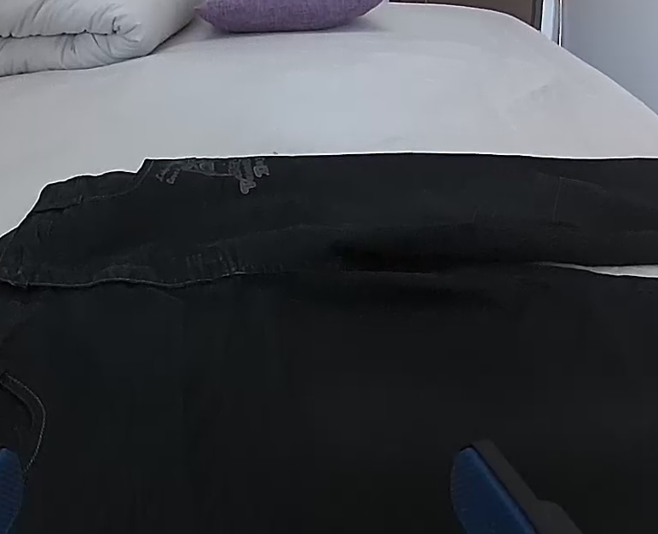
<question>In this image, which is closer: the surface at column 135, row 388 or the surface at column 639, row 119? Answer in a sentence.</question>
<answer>The nearer one is the surface at column 135, row 388.</answer>
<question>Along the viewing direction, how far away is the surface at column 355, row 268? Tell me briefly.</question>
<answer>15.2 in, roughly.</answer>
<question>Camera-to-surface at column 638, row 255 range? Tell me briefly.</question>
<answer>Somewhere near 16.0 in.</answer>
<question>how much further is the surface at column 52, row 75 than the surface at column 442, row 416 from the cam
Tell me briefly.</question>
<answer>Around 25.5 in, I think.</answer>
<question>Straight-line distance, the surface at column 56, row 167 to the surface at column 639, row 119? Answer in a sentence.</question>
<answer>I'd say 33.7 in.</answer>
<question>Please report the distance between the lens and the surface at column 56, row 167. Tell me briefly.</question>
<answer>Depth: 22.8 in.</answer>
